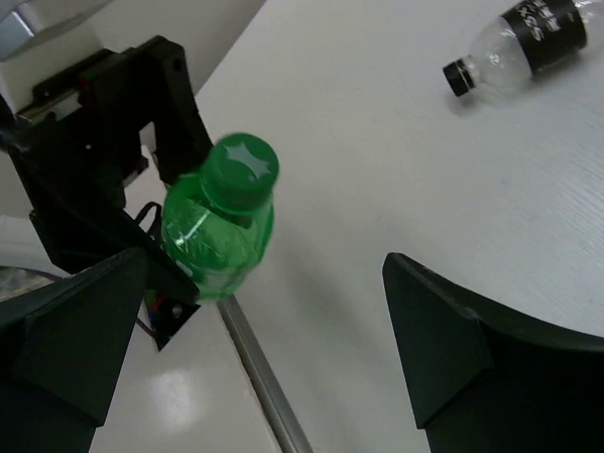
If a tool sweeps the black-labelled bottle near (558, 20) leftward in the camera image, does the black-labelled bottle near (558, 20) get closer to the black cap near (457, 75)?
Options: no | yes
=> yes
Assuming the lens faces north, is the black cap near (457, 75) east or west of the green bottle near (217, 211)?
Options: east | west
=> east
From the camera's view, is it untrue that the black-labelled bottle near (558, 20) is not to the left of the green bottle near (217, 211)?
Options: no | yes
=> no
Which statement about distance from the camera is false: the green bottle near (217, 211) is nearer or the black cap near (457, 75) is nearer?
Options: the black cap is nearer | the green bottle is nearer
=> the black cap is nearer
